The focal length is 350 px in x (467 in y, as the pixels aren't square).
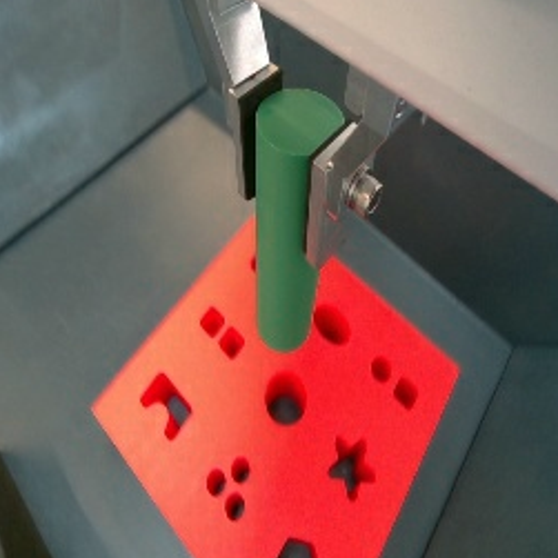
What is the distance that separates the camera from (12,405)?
1.104 ft

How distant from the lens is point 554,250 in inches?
12.08

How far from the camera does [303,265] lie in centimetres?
15.4

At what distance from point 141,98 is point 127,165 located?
0.077m

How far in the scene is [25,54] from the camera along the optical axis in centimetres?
41.1

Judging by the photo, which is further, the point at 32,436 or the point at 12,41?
the point at 12,41

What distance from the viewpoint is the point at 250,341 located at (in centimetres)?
31.7

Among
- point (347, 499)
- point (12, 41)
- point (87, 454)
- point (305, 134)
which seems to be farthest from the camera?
point (12, 41)

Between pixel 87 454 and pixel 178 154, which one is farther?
pixel 178 154

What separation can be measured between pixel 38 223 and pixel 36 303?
90mm

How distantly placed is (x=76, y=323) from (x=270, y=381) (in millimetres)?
226

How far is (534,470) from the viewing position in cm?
28.4

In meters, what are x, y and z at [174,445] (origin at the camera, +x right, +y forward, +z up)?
(-0.085, 0.279, -0.101)

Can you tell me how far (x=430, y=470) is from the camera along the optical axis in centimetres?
32.3

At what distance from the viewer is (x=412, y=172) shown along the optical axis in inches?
14.83

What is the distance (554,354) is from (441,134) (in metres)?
0.194

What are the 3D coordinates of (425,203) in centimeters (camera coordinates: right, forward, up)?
(16.0, 37.9, 6.2)

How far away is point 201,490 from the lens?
26.6 centimetres

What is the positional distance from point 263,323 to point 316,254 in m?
0.060

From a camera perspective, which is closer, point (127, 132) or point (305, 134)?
point (305, 134)

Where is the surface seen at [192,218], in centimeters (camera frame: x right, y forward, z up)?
(-10.9, 43.3, 5.6)

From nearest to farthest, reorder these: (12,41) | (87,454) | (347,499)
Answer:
1. (347,499)
2. (87,454)
3. (12,41)

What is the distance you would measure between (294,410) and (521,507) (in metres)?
0.189
